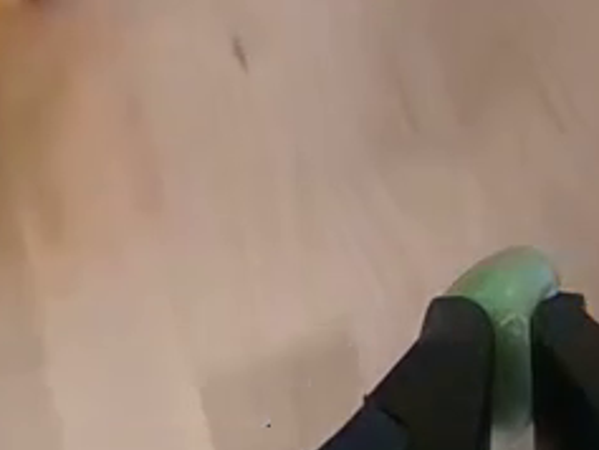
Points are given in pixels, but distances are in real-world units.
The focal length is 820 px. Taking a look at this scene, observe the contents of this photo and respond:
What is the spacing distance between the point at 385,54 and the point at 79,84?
9.9cm

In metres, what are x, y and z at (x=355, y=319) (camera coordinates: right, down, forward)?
(0.016, 0.027, 0.233)

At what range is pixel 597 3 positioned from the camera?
22.2cm

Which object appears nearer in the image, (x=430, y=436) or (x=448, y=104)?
(x=430, y=436)

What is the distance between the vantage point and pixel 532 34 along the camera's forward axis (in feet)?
0.75

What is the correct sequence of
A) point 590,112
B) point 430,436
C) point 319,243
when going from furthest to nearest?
1. point 319,243
2. point 590,112
3. point 430,436

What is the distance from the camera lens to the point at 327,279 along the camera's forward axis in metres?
0.24

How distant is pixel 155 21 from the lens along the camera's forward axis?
26.7 centimetres

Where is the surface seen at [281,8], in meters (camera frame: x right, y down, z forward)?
(-0.005, -0.066, 0.254)

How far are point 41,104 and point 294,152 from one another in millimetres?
87

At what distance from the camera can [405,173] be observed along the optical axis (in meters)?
0.23

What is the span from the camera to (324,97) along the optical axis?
245mm

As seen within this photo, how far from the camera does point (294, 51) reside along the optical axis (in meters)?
0.25

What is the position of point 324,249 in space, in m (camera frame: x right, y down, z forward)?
(0.008, 0.007, 0.239)

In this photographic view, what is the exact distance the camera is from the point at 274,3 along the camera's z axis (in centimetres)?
25.5

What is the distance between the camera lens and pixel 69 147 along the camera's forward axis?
10.65 inches

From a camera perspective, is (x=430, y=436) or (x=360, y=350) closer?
(x=430, y=436)

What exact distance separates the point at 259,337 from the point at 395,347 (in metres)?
0.04

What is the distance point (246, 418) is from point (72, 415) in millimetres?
54

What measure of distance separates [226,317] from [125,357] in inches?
1.31

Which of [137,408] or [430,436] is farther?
[137,408]

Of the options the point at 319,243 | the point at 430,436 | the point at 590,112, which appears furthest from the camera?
the point at 319,243

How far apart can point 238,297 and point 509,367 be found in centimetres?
15.5
